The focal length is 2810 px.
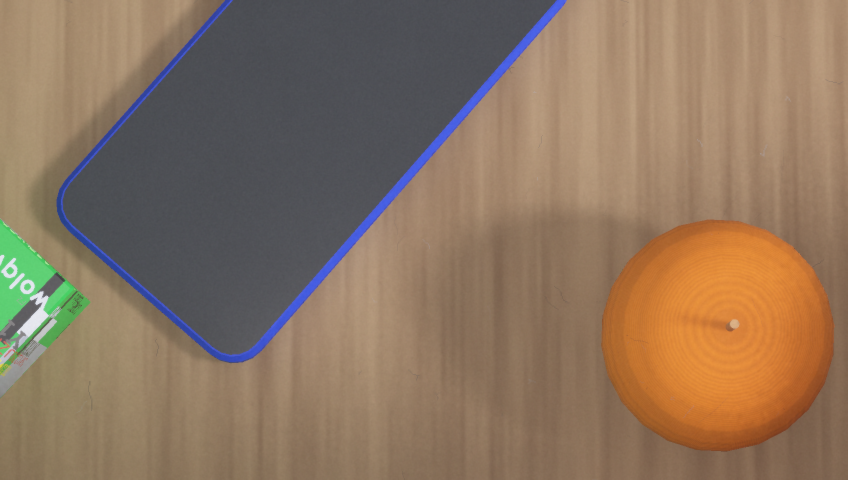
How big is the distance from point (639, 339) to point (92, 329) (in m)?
0.164

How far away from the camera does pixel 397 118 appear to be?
820mm

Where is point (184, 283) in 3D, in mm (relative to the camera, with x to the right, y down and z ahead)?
(-69, 13, 814)

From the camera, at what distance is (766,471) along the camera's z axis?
32.22 inches

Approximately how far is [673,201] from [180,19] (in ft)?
0.510

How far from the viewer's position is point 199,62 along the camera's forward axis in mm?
821

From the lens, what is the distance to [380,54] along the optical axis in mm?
822

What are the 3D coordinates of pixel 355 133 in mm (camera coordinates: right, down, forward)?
(-20, -31, 820)

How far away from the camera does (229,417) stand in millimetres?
818

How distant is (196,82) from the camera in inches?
32.31

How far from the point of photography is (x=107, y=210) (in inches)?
32.13

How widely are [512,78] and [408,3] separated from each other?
38mm

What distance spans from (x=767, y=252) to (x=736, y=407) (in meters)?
0.044

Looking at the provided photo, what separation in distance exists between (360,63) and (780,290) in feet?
0.472

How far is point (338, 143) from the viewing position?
0.819m

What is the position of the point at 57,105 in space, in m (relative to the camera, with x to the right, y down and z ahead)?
(-0.108, -0.040, 0.828)

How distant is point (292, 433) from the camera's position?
0.818m

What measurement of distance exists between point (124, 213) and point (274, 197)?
0.044m
